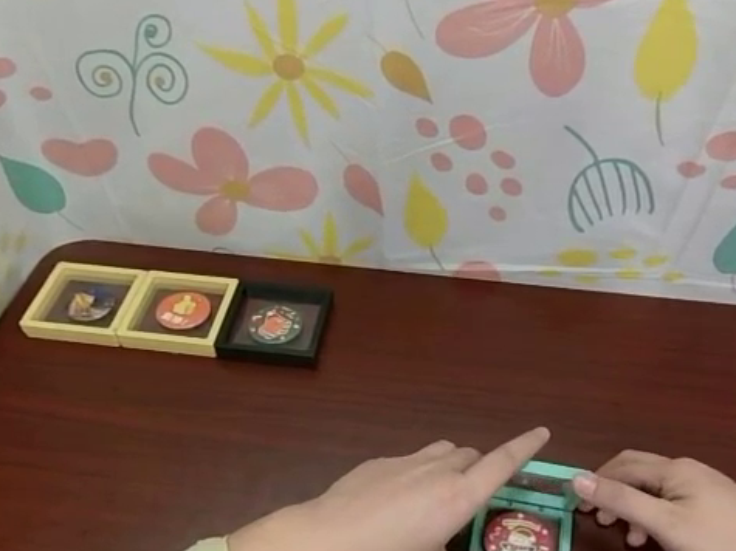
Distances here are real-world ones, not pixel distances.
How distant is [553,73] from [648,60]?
63 millimetres

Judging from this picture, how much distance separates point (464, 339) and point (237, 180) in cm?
26.1

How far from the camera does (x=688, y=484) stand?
0.45 m

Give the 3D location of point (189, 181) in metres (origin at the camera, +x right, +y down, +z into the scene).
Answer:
(-0.162, -0.093, 0.687)

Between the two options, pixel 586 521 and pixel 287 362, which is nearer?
pixel 586 521

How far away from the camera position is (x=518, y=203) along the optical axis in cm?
63.6

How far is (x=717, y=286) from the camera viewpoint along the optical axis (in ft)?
2.18

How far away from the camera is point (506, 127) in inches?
22.67

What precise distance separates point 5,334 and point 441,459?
0.45 metres

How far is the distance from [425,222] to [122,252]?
309 millimetres

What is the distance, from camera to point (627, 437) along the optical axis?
579 millimetres

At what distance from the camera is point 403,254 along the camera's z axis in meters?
0.71

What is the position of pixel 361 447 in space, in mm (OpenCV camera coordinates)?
(-5, 156, 585)

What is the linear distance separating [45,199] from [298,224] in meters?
0.25

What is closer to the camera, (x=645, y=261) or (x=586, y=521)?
(x=586, y=521)

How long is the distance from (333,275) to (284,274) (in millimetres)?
50

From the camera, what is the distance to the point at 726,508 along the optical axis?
425mm

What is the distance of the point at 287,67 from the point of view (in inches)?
22.02

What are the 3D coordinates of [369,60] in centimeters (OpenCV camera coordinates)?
(0.1, -16.9, 54.6)

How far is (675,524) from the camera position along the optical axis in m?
0.43
